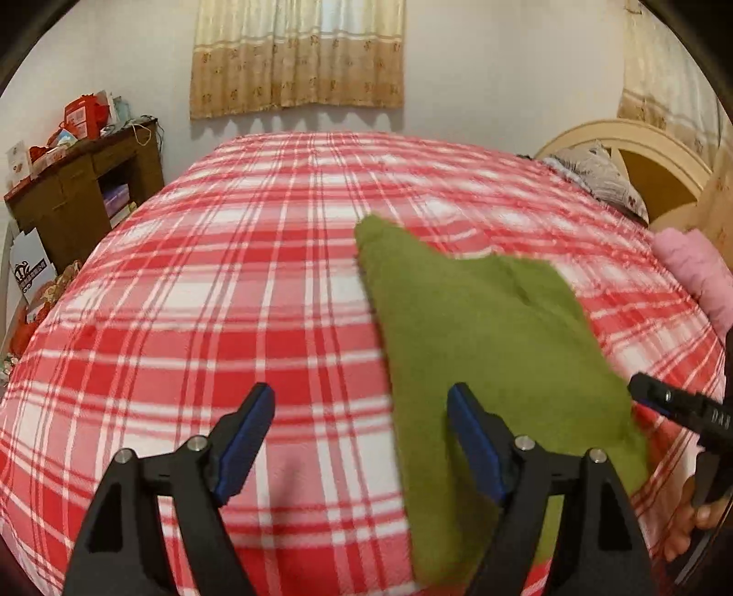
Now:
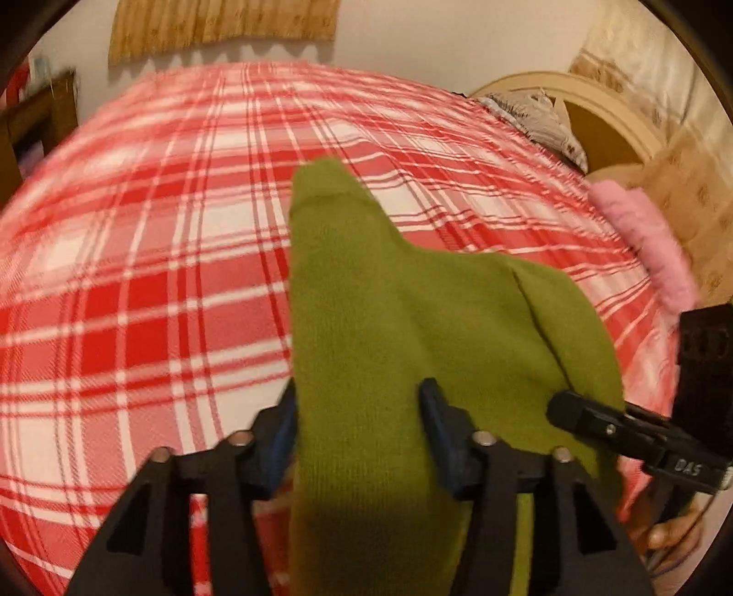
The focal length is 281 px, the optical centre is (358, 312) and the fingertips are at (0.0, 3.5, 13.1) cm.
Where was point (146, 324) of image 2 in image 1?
[287, 372]
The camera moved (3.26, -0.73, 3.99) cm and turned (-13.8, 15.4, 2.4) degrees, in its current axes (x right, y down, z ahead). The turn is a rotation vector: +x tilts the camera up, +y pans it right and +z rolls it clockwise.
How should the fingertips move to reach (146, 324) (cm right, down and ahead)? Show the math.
Match in image 1: (287, 372)
Lens distortion: too large to triangulate
Depth by eye ≈ 14.2 cm
Right of the camera ≈ -13.5 cm
Down from the camera ≈ 0.7 cm
Offset = (right, down, depth) − fingertips = (-13.5, 0.7, 14.2) − (0.0, 3.5, 13.1) = (-13.5, -2.8, 1.1) cm
Between the fingers? no
